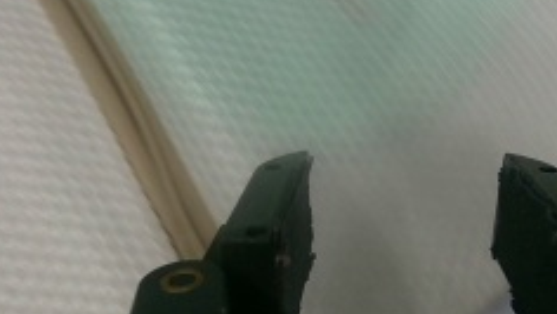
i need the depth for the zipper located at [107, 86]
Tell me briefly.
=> Its depth is about 16.2 centimetres.
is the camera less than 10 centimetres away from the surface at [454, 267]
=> No.
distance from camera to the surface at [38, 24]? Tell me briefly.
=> The surface at [38, 24] sits about 17.1 centimetres away.
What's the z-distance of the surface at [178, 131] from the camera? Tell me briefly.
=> About 15.5 centimetres from the camera.
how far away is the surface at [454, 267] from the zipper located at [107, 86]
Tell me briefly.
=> Around 11.5 centimetres.
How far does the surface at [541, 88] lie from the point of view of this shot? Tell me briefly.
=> The depth is 15.6 centimetres.
